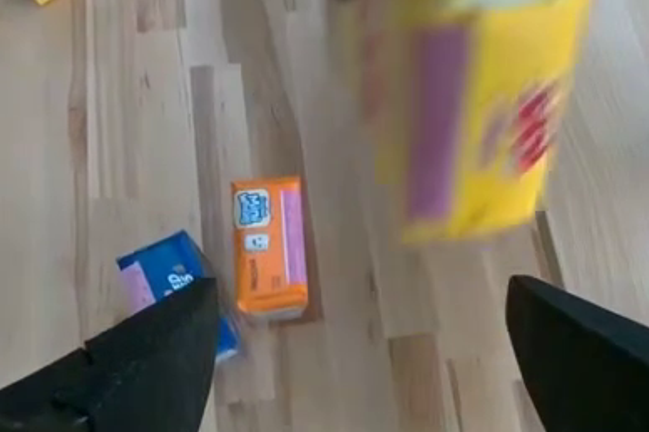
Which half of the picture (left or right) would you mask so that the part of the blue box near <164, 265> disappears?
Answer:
left
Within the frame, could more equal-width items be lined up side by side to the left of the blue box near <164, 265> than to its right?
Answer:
no
